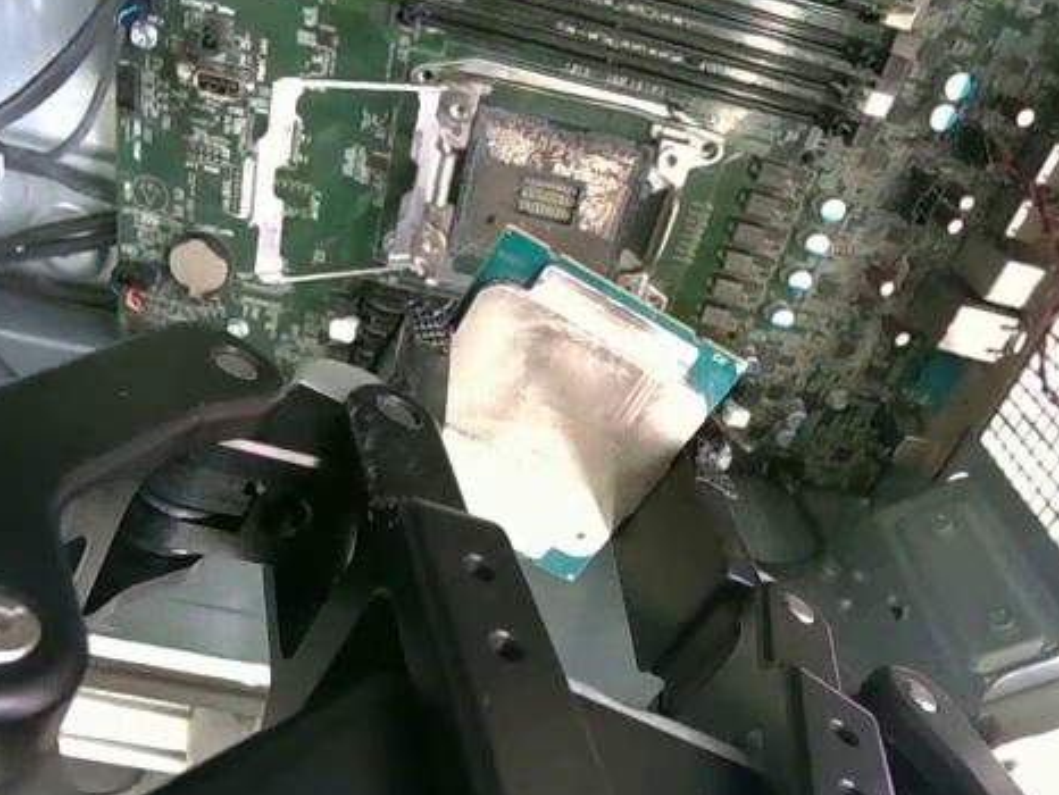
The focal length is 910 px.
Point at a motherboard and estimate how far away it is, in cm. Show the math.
Pixel: (764, 126)
Edges: (119, 211), (1014, 211)
Span in the image = 1014 - 119 = 895 px
Physical span ≈ 29.9 cm
Distance = focal length × physical span / span in the image = 910 × 29.9 / 895 = 30.4 cm
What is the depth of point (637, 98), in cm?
28.2
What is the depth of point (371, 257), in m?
0.317
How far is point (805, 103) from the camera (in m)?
0.282
